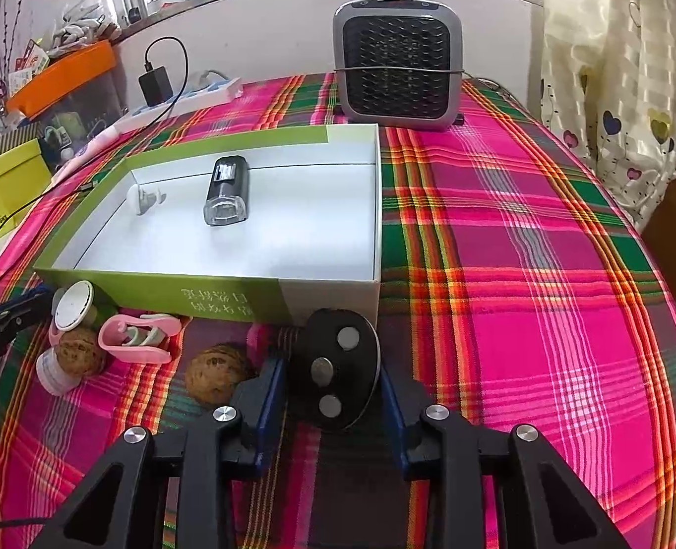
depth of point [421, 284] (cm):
15.3
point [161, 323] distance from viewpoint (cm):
13.2
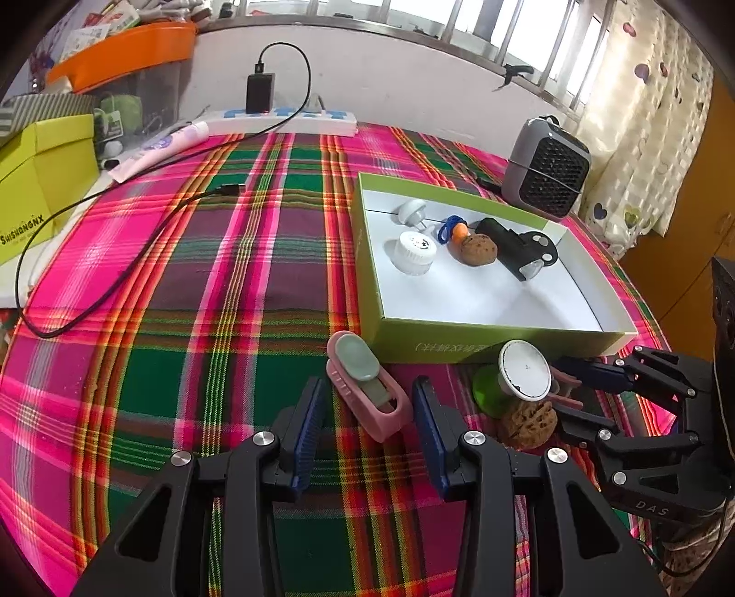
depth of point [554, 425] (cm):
11.0
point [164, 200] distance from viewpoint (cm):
19.4
